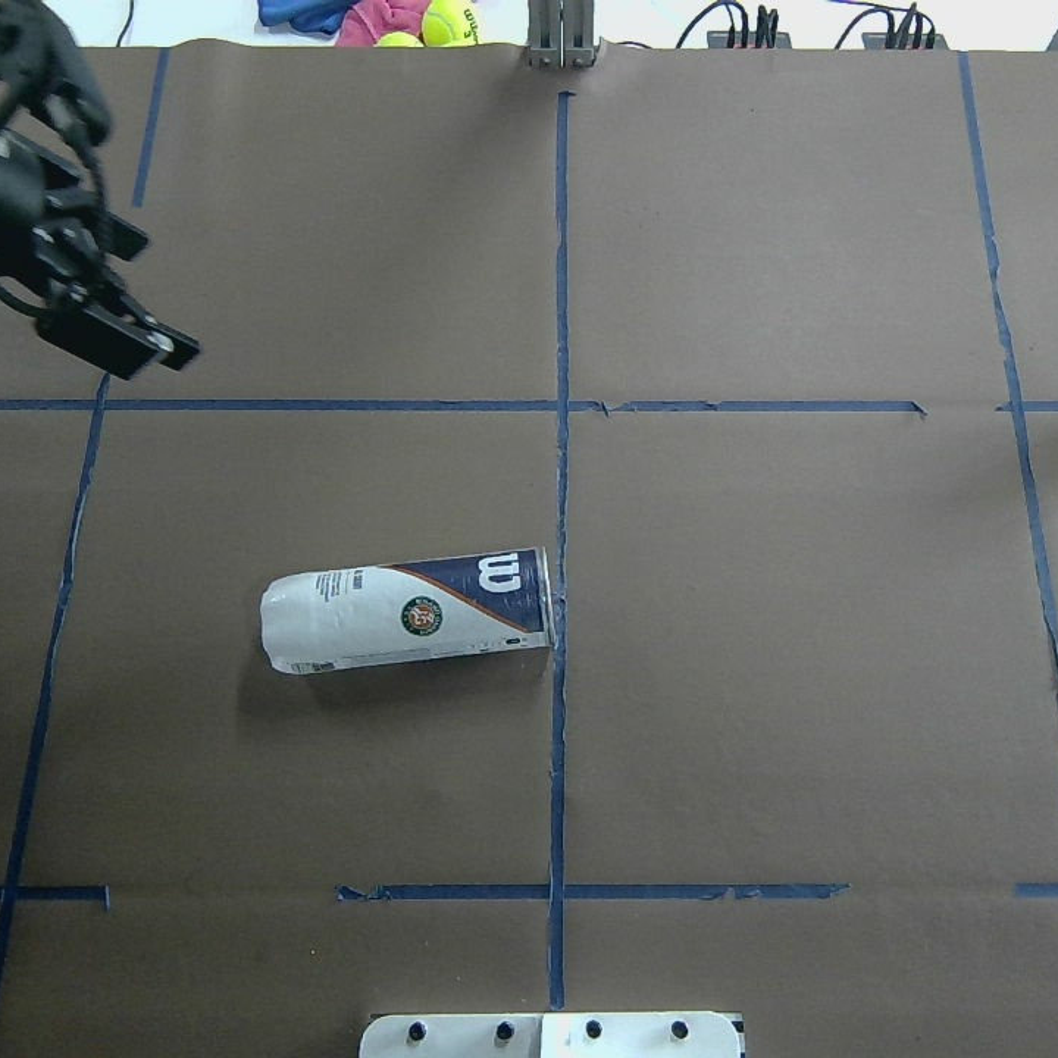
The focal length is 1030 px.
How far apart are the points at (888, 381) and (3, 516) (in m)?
0.76
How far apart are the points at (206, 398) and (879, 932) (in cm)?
69.7
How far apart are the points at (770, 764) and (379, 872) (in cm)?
30.4
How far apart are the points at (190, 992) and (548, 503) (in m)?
0.45
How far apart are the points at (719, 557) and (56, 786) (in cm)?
54.6
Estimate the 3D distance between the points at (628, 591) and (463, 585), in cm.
14.9
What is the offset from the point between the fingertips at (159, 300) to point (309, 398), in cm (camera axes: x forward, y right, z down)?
25.9, 2.4, 2.8
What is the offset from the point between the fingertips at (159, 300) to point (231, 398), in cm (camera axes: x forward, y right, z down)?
25.7, -4.4, 2.9
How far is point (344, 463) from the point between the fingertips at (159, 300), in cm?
26.3
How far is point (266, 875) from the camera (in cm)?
76.0
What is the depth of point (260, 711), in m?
0.80
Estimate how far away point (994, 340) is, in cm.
92.8
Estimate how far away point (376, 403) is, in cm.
89.7
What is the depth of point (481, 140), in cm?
100.2
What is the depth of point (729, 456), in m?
0.88
